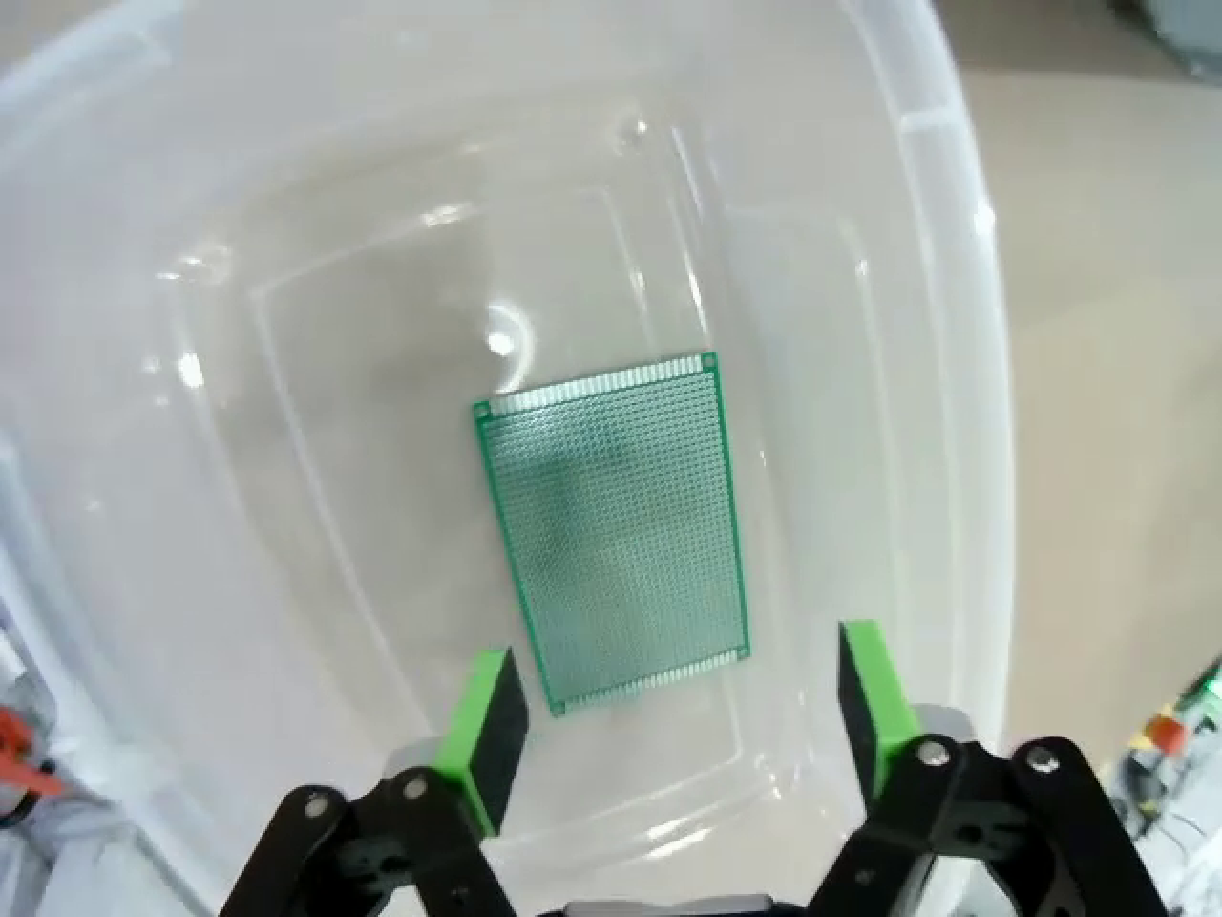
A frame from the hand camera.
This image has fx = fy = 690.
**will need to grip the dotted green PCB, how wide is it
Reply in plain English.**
The width of the dotted green PCB is 81 millimeters.

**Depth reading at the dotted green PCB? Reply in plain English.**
The depth of the dotted green PCB is 227 millimeters.

